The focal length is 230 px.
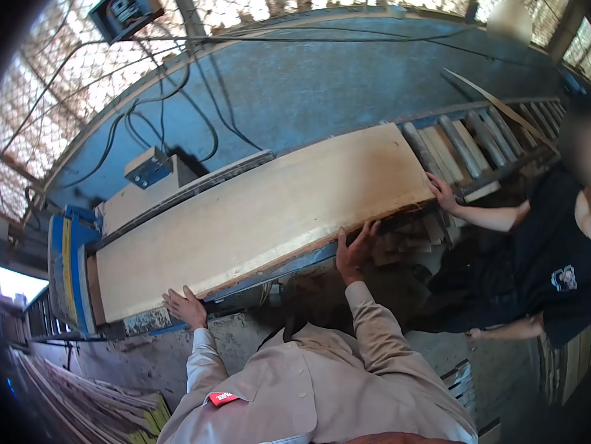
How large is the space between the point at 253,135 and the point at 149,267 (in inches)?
35.40

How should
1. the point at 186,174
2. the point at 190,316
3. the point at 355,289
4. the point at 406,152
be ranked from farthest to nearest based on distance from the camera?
1. the point at 186,174
2. the point at 406,152
3. the point at 190,316
4. the point at 355,289

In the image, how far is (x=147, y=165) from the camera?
0.739 meters

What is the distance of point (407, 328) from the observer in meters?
1.206

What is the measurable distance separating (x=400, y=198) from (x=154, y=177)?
0.951 metres

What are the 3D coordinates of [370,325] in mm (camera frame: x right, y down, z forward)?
(167, 238, 460)

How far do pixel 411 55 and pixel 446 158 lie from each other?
1.977ft

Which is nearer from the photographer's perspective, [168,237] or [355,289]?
[355,289]

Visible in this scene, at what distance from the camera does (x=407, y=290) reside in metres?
1.367

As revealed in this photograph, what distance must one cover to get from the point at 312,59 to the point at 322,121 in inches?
19.31

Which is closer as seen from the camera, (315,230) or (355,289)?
(355,289)

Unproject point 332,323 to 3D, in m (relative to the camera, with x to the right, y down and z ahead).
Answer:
(0.218, 0.628, 1.292)

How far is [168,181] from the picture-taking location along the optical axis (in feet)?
2.829

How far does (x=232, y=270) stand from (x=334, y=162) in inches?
18.10

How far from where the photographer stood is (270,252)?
2.157 ft

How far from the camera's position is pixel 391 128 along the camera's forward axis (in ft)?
2.330

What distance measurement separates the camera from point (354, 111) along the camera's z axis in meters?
1.266

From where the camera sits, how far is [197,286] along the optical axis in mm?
658

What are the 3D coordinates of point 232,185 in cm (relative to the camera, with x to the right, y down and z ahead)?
(-21.1, -11.9, 72.7)

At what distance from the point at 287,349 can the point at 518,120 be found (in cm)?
150.6

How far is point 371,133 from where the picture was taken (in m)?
0.715

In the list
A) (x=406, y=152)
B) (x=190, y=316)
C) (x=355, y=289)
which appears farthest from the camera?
(x=406, y=152)
